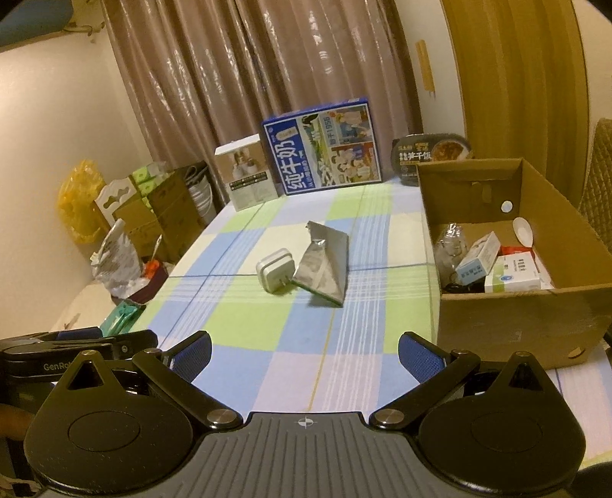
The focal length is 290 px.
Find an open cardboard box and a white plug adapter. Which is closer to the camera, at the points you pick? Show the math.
Open cardboard box: pixel (509, 318), depth ≈ 19.5 cm
White plug adapter: pixel (274, 269), depth ≈ 44.9 cm
Depths: 19.5 < 44.9
Answer: open cardboard box
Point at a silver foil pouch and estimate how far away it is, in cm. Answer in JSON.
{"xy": [323, 266], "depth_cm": 42.2}
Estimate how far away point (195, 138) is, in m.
1.600
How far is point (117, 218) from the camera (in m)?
1.180
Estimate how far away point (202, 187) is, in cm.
159.1
